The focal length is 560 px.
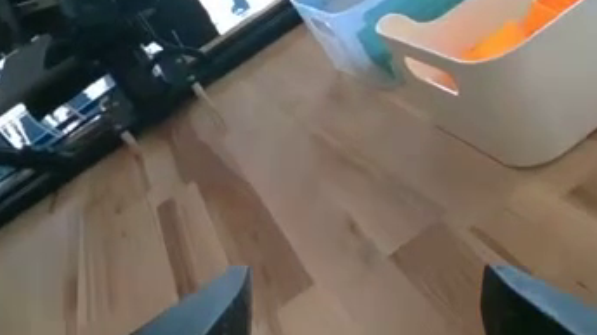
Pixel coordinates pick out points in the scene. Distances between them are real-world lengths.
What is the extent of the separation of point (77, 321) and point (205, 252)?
0.123 m

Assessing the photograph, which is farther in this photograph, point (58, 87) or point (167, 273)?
point (58, 87)

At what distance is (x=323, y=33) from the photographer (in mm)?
523

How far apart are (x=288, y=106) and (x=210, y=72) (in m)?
0.216

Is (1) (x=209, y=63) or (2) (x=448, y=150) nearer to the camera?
(2) (x=448, y=150)

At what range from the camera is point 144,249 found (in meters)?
0.489

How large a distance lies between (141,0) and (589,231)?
44.5cm

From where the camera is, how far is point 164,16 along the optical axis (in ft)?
3.570

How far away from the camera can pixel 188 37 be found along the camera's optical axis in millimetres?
1105

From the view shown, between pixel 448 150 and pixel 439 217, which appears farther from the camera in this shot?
pixel 448 150

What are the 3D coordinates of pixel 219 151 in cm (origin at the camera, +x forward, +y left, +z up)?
(56.4, 7.7, 1.5)

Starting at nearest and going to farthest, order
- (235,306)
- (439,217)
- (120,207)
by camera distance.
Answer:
1. (235,306)
2. (439,217)
3. (120,207)

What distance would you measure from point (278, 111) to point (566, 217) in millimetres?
333

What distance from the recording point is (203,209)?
0.490 meters

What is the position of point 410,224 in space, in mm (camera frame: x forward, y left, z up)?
(343, -69, -35)

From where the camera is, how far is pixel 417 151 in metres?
0.397

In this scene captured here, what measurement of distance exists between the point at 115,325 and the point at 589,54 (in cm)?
36.3

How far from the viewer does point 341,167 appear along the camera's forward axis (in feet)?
1.419

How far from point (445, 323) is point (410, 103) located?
8.77 inches

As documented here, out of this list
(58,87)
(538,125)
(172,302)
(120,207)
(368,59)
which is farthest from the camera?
(58,87)

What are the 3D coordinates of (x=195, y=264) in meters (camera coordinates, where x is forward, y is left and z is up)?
(0.429, 0.078, -0.074)

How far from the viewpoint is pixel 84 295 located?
47.9 cm

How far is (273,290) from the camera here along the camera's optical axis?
360 mm
